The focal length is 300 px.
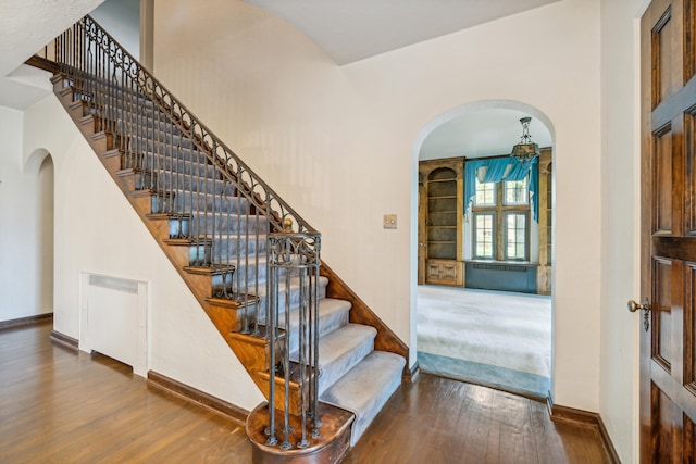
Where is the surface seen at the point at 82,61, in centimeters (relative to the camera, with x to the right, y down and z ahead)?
(-317, -203, 359)

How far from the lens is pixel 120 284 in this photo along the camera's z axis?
2809 millimetres

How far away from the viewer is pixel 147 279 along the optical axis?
2.53 metres

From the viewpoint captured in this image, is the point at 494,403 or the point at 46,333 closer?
the point at 494,403

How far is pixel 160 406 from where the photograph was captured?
217 cm

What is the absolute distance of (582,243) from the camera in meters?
2.01

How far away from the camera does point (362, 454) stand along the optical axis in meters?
1.73

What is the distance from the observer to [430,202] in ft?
24.7

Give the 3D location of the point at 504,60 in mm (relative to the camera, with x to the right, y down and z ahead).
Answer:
(1147, -1263, 2215)

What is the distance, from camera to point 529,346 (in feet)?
11.0

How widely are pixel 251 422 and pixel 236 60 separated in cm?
378

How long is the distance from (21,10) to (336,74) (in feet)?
7.09

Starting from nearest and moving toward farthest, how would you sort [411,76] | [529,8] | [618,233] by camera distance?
[618,233]
[529,8]
[411,76]

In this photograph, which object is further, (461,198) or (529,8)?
(461,198)

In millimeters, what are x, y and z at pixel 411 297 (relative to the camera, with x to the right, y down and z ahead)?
(551, 566, 2611)

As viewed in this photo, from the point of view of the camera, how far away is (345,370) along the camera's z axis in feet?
7.15

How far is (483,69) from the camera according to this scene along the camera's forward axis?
7.48ft

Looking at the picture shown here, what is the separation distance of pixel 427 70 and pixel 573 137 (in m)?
1.20

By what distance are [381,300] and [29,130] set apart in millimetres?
4741

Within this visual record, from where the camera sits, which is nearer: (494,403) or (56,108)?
(494,403)

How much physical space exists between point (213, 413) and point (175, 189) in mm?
1859

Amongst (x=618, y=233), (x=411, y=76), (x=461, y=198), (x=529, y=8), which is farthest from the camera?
(x=461, y=198)

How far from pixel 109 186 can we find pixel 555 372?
3959 mm
